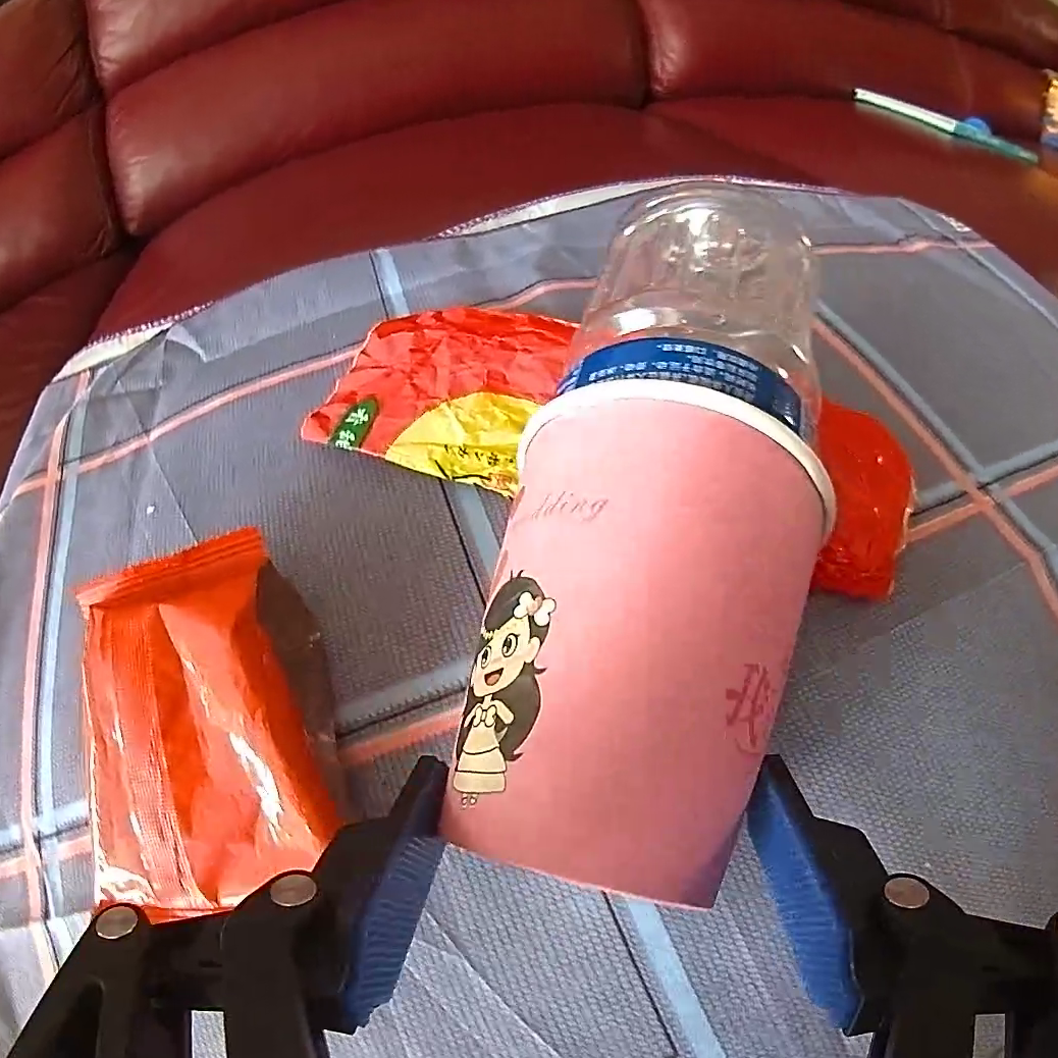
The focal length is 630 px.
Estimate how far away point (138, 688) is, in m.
0.12
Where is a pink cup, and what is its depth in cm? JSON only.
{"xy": [667, 525], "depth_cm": 10.0}
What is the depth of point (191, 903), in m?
0.12
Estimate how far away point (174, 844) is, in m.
0.12
